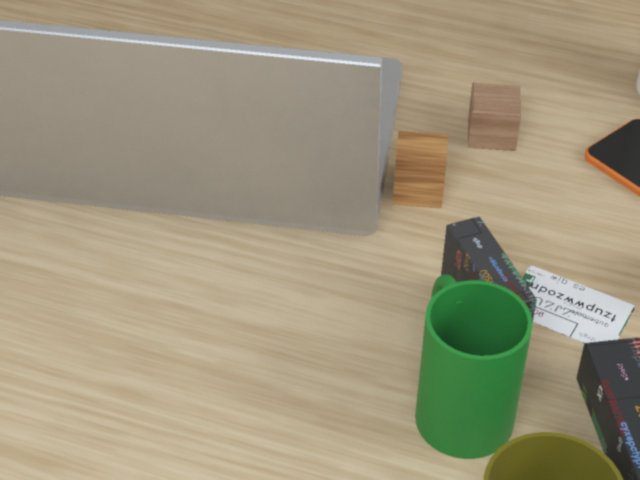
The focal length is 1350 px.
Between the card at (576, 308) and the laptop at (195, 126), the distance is 314 mm.
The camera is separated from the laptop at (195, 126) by 973 mm.
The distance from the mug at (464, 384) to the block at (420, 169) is 252 mm.
